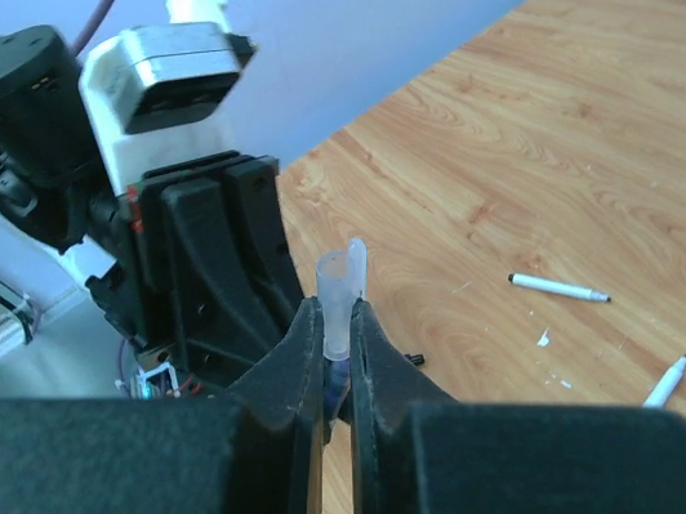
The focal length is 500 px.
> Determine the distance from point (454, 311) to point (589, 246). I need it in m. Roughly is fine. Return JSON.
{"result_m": 0.13}
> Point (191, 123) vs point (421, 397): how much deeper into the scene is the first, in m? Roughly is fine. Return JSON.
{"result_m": 0.14}
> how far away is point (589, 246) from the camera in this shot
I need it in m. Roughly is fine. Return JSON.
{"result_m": 0.45}
